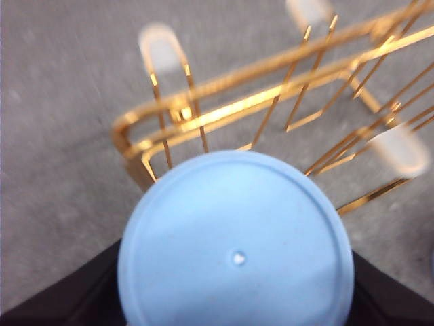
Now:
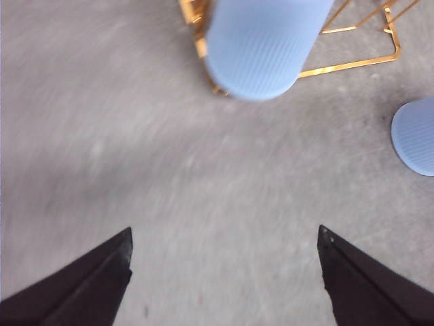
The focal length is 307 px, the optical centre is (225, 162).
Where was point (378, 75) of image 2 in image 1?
[398, 204]
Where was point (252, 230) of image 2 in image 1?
out of view
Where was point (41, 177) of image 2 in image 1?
out of view
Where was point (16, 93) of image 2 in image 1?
out of view
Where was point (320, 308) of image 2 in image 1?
out of view
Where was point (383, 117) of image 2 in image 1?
[419, 259]
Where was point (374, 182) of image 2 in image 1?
out of view
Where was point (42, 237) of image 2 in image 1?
out of view
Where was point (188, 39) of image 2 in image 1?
hidden
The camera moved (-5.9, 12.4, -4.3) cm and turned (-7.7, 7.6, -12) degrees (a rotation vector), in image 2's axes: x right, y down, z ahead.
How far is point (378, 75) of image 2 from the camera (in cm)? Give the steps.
In image 1: (398, 204)
Lens distortion: small
Corrected for the turn = (398, 204) rotated by (7.7, -7.6, 12) degrees = (339, 190)
Parallax in y = 190 - 75 = 115 px
Pixels from centre = 190 - 162 = 28 px
Depth = (focal length · move down - pixels from centre · move ahead) / parallax = (307 · 12.4 - 28 · (-4.3)) / 115 = (3806.8 - (-120.4)) / 115 = 3927.2 / 115 = 34.1 cm
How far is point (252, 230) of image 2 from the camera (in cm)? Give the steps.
In image 1: out of view, so can't triangulate
Depth by eye ≈ 28.0 cm
